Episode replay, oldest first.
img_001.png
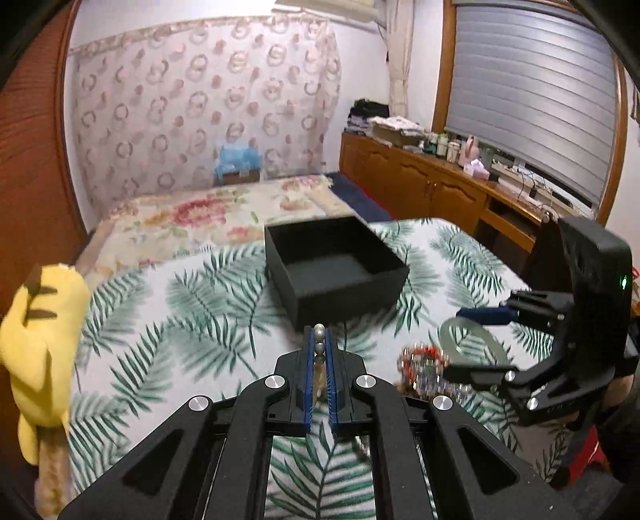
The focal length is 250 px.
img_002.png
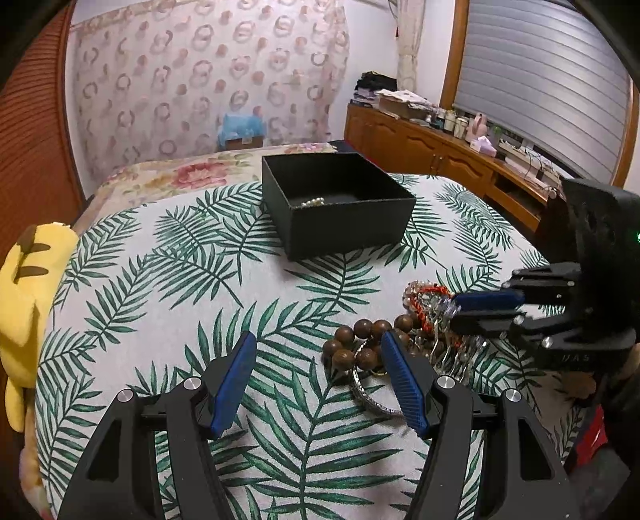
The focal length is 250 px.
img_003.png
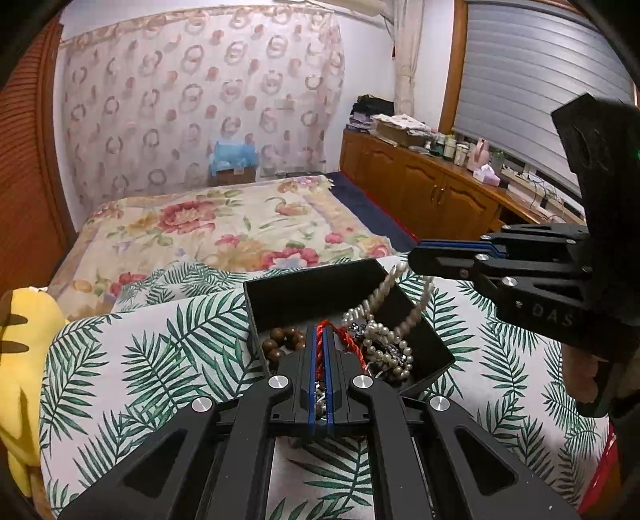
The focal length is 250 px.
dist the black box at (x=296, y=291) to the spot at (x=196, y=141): 6 ft.
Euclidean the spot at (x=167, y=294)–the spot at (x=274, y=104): 6 ft.
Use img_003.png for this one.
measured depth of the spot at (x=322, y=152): 6 ft.
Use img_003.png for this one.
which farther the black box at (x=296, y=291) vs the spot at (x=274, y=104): The spot at (x=274, y=104).
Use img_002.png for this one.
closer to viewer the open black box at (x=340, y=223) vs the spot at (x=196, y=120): The open black box at (x=340, y=223).
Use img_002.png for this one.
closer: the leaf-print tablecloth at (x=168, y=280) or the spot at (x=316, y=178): The leaf-print tablecloth at (x=168, y=280).
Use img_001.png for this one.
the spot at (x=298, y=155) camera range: 7 ft.
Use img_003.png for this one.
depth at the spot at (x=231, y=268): 2 ft.
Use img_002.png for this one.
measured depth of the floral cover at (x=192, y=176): 3 ft.
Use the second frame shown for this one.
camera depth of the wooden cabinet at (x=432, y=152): 4 ft.
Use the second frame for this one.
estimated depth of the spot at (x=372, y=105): 6 ft.
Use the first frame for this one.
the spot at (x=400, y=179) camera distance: 5 ft.
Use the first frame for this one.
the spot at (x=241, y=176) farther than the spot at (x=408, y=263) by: 4 ft.
